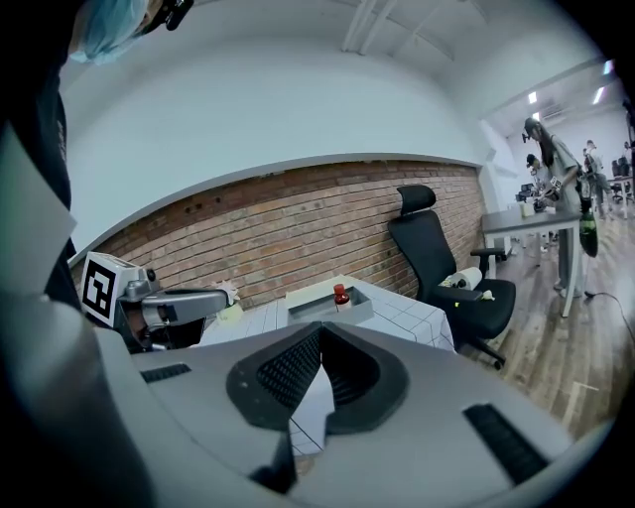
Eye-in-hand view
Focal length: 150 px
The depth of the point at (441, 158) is 40 in.
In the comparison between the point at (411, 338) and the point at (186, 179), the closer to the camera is the point at (411, 338).
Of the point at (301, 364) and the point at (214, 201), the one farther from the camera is the point at (214, 201).
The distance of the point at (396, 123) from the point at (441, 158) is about 22 in.
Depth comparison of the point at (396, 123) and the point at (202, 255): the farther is the point at (396, 123).
